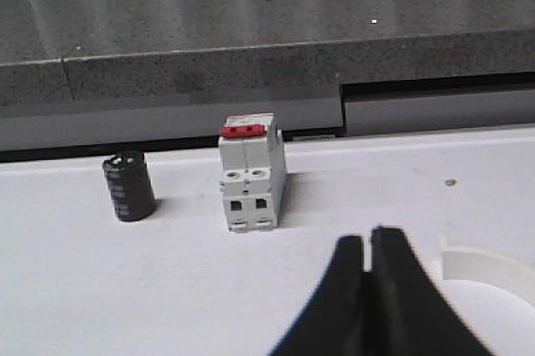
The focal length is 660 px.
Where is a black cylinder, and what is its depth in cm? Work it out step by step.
Pixel: (126, 172)
Edge pixels: (121, 152), (137, 219)
Span in pixels = sqrt((137 - 121)^2 + (219 - 152)^2) = 69 px
True span ≈ 5.2 cm
Depth = focal length * true span / span in pixels = 660 * 5.2 / 69 = 49.7 cm
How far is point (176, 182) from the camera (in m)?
0.549
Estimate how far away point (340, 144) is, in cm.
58.5
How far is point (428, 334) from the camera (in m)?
0.080
